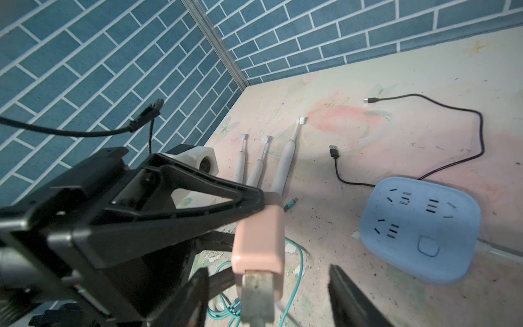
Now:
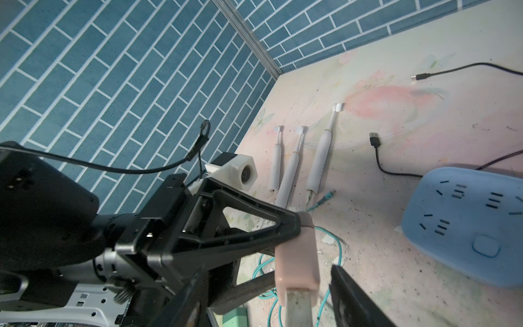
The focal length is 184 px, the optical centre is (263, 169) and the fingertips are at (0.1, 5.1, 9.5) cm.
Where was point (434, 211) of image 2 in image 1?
[385, 216]
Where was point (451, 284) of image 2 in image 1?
[401, 285]
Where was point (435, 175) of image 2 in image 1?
[386, 183]
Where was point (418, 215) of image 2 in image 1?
[373, 221]
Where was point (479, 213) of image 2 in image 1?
[422, 217]
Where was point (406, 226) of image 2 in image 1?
[363, 230]
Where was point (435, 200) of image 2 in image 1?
[386, 206]
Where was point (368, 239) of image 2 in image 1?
[328, 246]
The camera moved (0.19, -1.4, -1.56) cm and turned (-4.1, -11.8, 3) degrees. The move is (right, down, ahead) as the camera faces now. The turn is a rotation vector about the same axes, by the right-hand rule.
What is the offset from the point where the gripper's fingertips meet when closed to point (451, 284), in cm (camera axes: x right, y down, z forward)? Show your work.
Match in image 1: (401, 285)
Lens distortion: small
Without the rotation = (401, 285) rotated by (4.1, 11.8, -3) degrees = (470, 279)
Shift in x = 470 − 451 = 19 px
Pixels from centre = 470 − 263 = 207 px
Depth = (focal length × move right − pixels from centre × move ahead) / shift = (184 × 0.19 − 207 × (-1.56)) / 19 = (34.96 − (-322.92)) / 19 = 357.88 / 19 = 18.8 cm
Right of the camera ≈ 19.2 cm
Down from the camera ≈ 11.0 cm
From the fingertips = (right, down, depth) − fingertips = (19.2, 11.0, 18.8) − (0.1, 5.1, 9.5) = (19.1, 5.9, 9.3) cm
Between the fingers? no
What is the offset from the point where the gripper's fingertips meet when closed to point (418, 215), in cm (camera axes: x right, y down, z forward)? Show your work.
Match in image 1: (373, 221)
Lens distortion: small
Without the rotation = (373, 221) rotated by (4.1, 11.8, -3) degrees = (433, 207)
Shift in x = 433 − 418 = 15 px
Pixels from centre = 433 − 263 = 170 px
Depth = (focal length × move right − pixels from centre × move ahead) / shift = (184 × 0.19 − 170 × (-1.56)) / 15 = (34.96 − (-265.2)) / 15 = 300.16 / 15 = 20.0 cm
Right of the camera ≈ 16.9 cm
Down from the camera ≈ 4.7 cm
From the fingertips = (right, down, depth) − fingertips = (16.9, 4.7, 20.0) − (0.1, 5.1, 9.5) = (16.8, -0.4, 10.5) cm
Between the fingers? no
